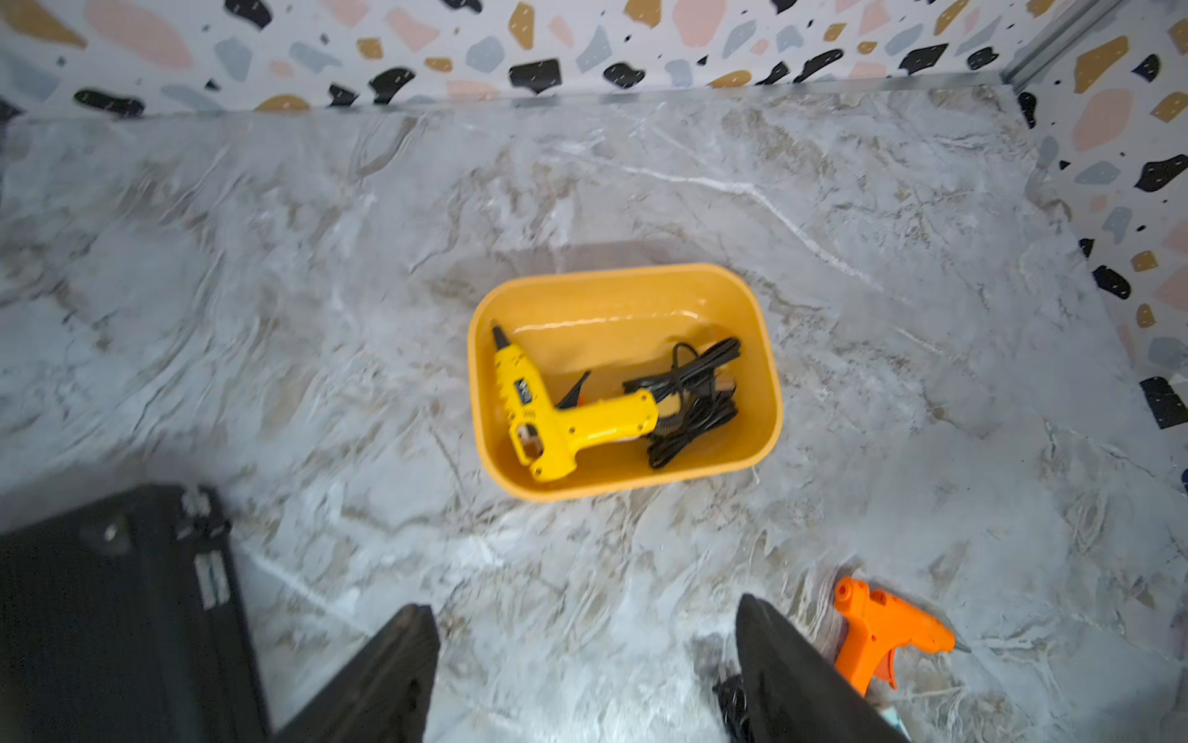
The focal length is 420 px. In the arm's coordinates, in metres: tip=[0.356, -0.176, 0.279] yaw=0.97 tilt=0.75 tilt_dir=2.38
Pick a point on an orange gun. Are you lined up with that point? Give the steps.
Orange gun: pixel (888, 625)
Spot straight below the gripper: (539, 539)
Gap right in the image: about 0.297 m
Gap up in the image: about -0.068 m
Image right, in the arm's axes = (cos(yaw), sin(yaw)) = (cos(0.97), sin(0.97)) = (0.565, 0.825)
Image up, in the arm's axes = (-sin(yaw), cos(yaw)) = (-0.825, 0.565)
Move = gap right * image right + gap up * image up = 0.297 * (0.565, 0.825) + (-0.068) * (-0.825, 0.565) = (0.224, 0.207) m
New position = tip + move = (0.356, -0.176) + (0.224, 0.207) = (0.580, 0.031) m
Length of the move = sqrt(0.224^2 + 0.207^2) = 0.305 m
Lined up (within 0.02 m)? 0.305 >= 0.02, so no
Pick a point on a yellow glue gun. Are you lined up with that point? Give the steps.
Yellow glue gun: pixel (563, 429)
Spot straight below the gripper: (539, 539)
Gap right in the image: about 0.015 m
Gap up in the image: about 0.078 m
Image right, in the arm's axes = (cos(yaw), sin(yaw)) = (cos(0.97), sin(0.97)) = (0.565, 0.825)
Image up, in the arm's axes = (-sin(yaw), cos(yaw)) = (-0.825, 0.565)
Move = gap right * image right + gap up * image up = 0.015 * (0.565, 0.825) + 0.078 * (-0.825, 0.565) = (-0.056, 0.056) m
New position = tip + move = (0.356, -0.176) + (-0.056, 0.056) = (0.300, -0.120) m
Length of the move = sqrt((-0.056)^2 + 0.056^2) = 0.079 m
Lined up (within 0.02 m)? 0.079 >= 0.02, so no
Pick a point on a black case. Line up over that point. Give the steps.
Black case: pixel (125, 648)
Spot straight below the gripper: (539, 539)
Gap right in the image: about -0.248 m
Gap up in the image: about -0.051 m
Image right, in the arm's axes = (cos(yaw), sin(yaw)) = (cos(0.97), sin(0.97)) = (0.565, 0.825)
Image up, in the arm's axes = (-sin(yaw), cos(yaw)) = (-0.825, 0.565)
Move = gap right * image right + gap up * image up = -0.248 * (0.565, 0.825) + (-0.051) * (-0.825, 0.565) = (-0.098, -0.233) m
New position = tip + move = (0.356, -0.176) + (-0.098, -0.233) = (0.258, -0.409) m
Length of the move = sqrt((-0.098)^2 + (-0.233)^2) = 0.253 m
Lined up before the move (within 0.02 m)? 0.253 >= 0.02, so no
